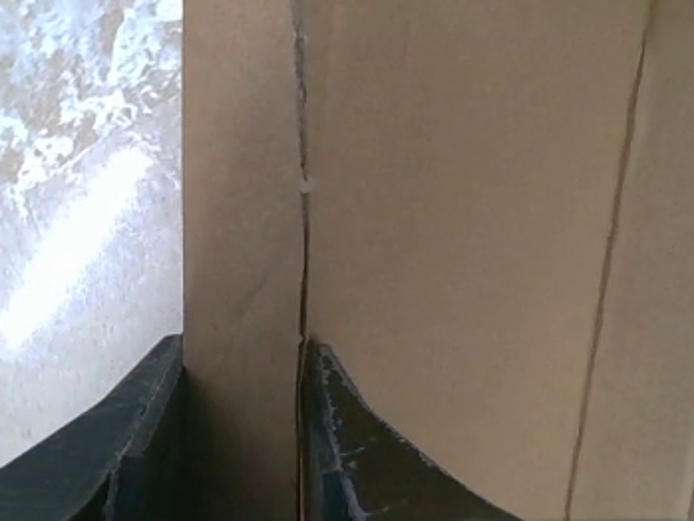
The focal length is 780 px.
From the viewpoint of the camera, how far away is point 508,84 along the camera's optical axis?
0.170 metres

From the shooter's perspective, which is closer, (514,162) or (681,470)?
(514,162)

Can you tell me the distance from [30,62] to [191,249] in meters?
0.111

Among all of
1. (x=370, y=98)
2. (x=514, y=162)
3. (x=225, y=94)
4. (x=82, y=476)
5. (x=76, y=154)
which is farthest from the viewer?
(x=76, y=154)

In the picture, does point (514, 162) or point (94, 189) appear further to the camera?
point (94, 189)

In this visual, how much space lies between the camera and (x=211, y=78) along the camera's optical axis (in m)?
0.106

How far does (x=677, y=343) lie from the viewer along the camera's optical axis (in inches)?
7.89

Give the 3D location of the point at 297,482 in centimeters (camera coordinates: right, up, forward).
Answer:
(-0.7, -3.1, 11.0)

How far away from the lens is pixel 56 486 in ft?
0.256

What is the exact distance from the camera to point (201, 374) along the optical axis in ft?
0.374

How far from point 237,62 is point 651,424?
0.155 m

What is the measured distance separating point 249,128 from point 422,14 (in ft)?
0.195

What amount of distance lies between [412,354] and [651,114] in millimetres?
86

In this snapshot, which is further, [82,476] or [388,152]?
[388,152]

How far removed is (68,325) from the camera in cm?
21.0

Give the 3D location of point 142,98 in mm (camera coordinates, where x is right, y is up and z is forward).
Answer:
(-53, 42, 195)

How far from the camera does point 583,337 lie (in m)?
0.211

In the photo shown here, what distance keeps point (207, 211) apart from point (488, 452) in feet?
0.392

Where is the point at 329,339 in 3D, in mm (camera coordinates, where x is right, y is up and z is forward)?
(-4, -16, 156)

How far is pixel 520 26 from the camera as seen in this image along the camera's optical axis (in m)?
0.166

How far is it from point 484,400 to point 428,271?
0.140 ft

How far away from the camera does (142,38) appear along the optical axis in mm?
191

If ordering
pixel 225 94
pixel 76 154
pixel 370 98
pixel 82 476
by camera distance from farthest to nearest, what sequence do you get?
pixel 76 154
pixel 370 98
pixel 225 94
pixel 82 476
